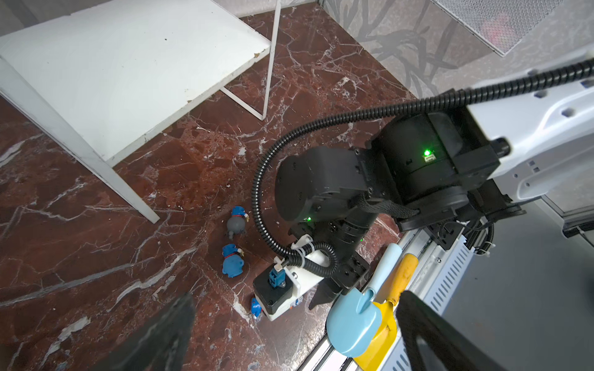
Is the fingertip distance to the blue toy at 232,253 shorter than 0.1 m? no
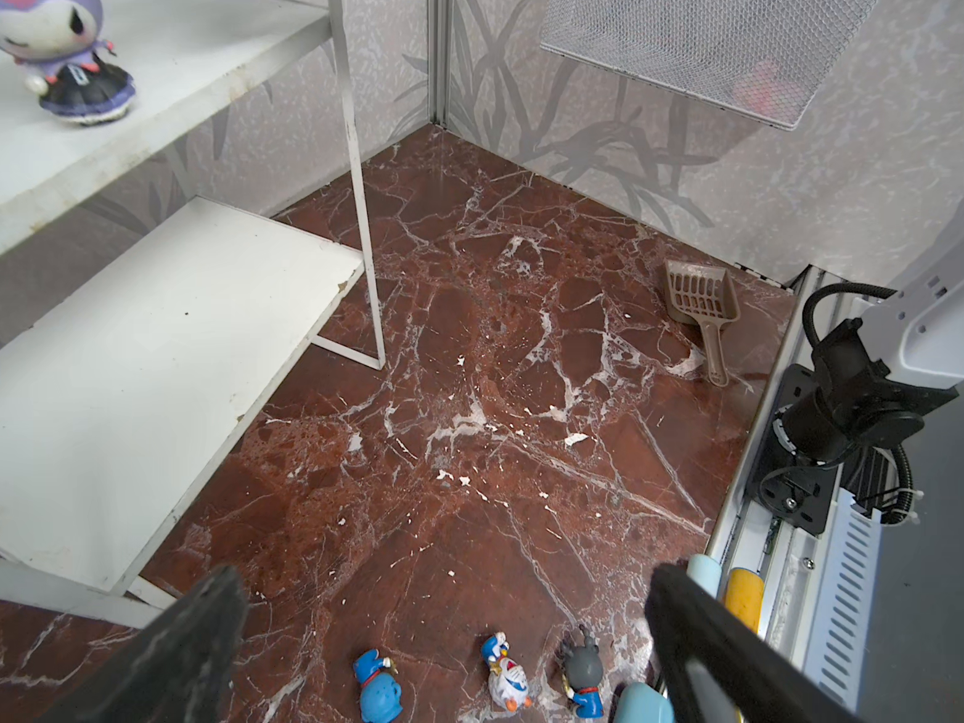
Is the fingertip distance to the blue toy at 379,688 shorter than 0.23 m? no
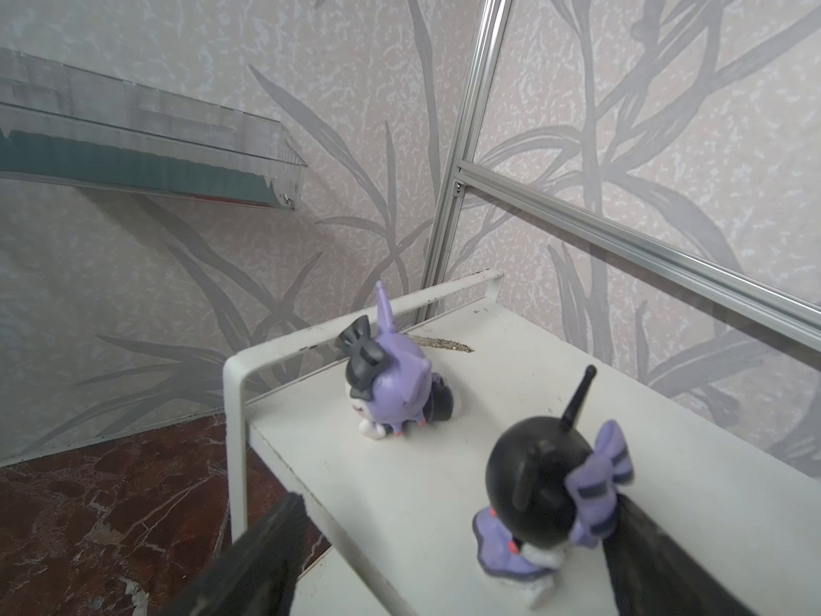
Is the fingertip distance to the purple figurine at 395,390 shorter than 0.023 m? no
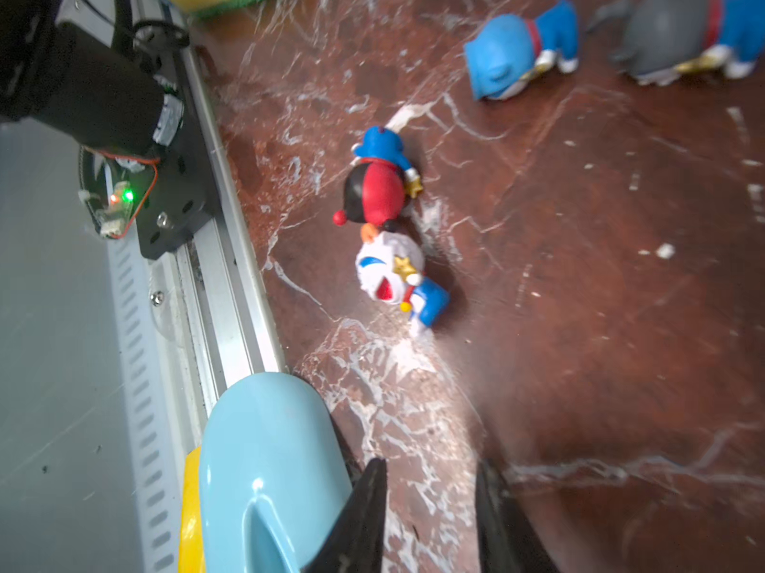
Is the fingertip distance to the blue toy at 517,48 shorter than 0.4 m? yes
